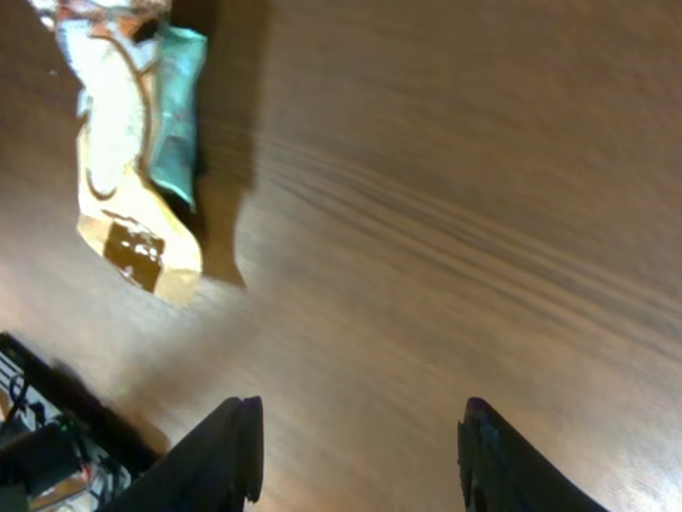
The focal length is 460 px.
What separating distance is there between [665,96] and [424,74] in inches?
4.48

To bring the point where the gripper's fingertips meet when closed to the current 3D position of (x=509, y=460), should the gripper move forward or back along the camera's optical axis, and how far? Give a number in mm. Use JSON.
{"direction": "back", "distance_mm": 29}

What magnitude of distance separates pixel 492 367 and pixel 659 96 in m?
0.161

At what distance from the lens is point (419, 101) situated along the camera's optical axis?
254mm

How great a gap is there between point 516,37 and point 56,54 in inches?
15.63

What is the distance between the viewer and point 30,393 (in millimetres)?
536

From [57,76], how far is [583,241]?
45.2cm

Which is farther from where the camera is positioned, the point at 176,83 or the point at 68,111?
the point at 68,111

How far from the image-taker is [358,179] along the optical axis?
0.285 meters

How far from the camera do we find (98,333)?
48.3 cm

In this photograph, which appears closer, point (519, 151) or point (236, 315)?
point (519, 151)

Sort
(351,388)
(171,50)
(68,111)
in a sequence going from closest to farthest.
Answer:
(171,50) < (351,388) < (68,111)

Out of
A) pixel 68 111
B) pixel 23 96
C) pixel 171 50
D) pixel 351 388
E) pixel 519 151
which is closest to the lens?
pixel 519 151

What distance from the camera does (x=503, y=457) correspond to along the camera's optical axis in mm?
67

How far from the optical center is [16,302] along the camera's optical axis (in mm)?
565

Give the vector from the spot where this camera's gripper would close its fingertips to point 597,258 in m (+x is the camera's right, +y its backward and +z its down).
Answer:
(0.126, -0.132, -0.034)

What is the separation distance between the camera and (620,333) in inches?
9.00

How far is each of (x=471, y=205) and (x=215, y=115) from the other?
19.5 cm

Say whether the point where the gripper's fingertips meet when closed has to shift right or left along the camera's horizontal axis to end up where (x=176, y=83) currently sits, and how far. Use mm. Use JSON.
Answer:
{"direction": "left", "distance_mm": 106}

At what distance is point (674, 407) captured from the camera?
22.3 cm

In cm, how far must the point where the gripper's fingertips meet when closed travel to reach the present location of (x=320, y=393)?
25.6

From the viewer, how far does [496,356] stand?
0.265 metres

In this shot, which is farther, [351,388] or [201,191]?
[201,191]

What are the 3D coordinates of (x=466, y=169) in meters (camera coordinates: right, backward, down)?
(0.068, -0.250, -0.047)

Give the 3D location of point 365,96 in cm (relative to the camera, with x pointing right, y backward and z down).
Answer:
(1.5, -27.0, -9.4)

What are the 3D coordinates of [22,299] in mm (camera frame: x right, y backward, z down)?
(-383, -555, 52)

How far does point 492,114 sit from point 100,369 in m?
0.470
